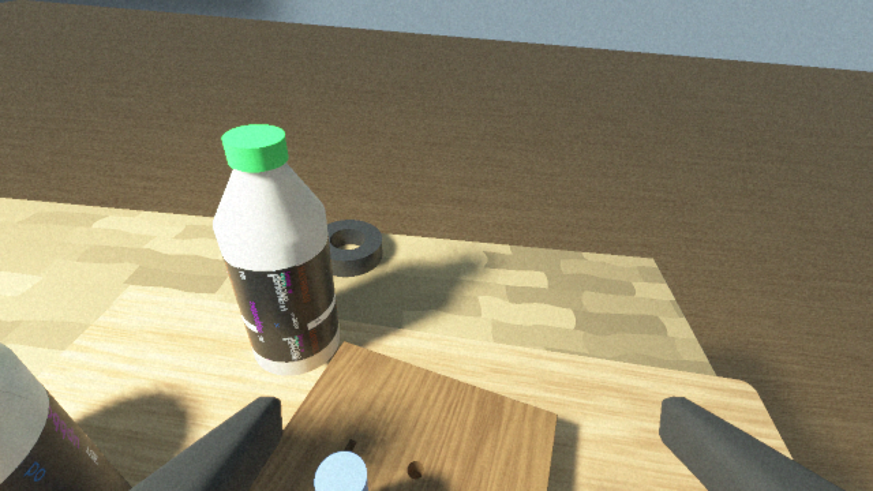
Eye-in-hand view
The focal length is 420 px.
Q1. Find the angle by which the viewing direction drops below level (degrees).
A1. 38

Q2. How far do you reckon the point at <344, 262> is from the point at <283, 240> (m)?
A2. 0.139

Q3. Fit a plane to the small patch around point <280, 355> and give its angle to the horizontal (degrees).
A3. 90

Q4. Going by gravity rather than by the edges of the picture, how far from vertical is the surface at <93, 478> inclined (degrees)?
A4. 0

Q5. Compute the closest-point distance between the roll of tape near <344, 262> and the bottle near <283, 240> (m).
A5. 0.044

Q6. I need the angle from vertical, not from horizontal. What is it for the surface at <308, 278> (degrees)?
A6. 0

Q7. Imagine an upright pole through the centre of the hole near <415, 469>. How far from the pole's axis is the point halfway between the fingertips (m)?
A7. 0.045

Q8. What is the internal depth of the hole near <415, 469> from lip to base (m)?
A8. 0.012

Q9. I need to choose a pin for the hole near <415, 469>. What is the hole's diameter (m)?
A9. 0.009

